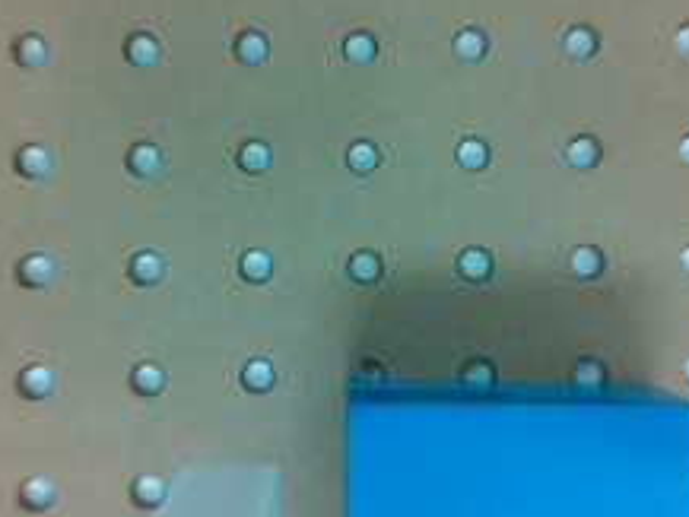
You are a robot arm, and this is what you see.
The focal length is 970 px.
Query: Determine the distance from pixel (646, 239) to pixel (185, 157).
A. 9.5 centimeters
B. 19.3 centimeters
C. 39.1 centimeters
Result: A
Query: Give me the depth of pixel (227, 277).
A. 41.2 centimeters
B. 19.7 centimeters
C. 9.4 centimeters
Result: B
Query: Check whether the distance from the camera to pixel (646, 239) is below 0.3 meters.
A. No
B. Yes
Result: B
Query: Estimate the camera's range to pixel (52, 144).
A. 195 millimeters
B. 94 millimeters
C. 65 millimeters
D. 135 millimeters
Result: A
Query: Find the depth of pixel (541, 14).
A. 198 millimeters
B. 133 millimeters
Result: A
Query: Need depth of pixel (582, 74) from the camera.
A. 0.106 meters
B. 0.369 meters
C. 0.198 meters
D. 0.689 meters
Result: C
